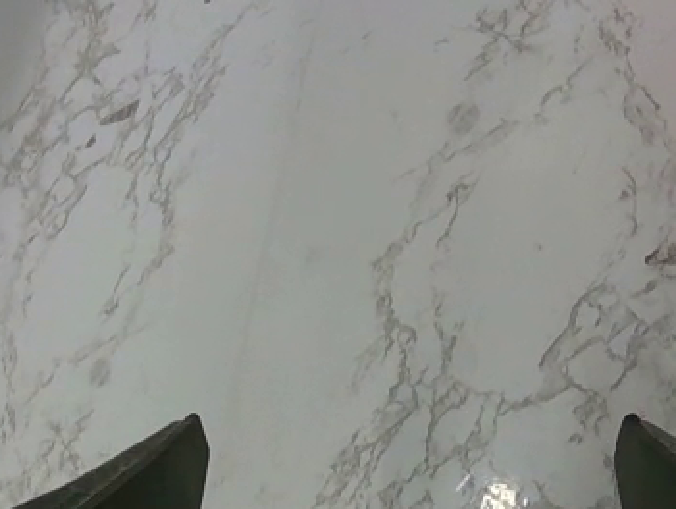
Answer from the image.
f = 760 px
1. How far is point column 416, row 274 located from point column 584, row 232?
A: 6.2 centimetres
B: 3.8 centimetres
A
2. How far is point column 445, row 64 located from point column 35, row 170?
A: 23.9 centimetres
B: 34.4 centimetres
A
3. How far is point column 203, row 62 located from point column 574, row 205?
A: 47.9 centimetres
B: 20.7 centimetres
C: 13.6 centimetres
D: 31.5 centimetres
B
